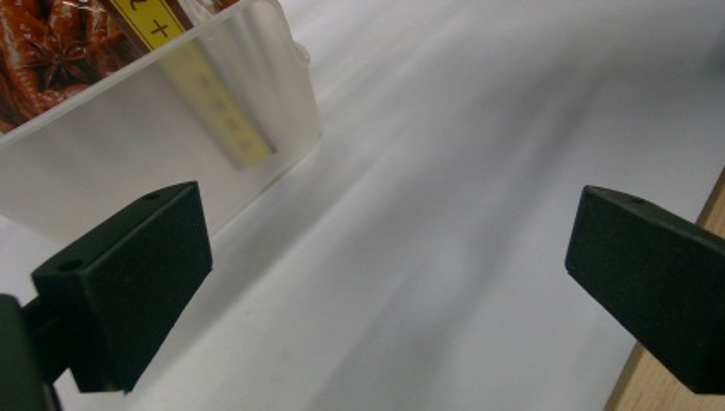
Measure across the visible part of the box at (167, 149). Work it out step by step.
Physical size ≈ 12.5 cm
Opposite edges: (31, 228), (307, 70)
Size in pixels = √((307 - 31)² + (228 - 70)²) = 318 px
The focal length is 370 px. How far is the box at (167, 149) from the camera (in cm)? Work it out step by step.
Depth = focal length × physical size / size in pixels = 370 × 12.5 / 318 = 14.5 cm
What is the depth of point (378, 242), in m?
0.17
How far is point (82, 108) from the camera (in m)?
0.12
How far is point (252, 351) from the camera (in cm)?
15.4
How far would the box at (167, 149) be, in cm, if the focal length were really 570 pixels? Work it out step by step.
Depth = focal length × physical size / size in pixels = 570 × 12.5 / 318 = 22.4 cm
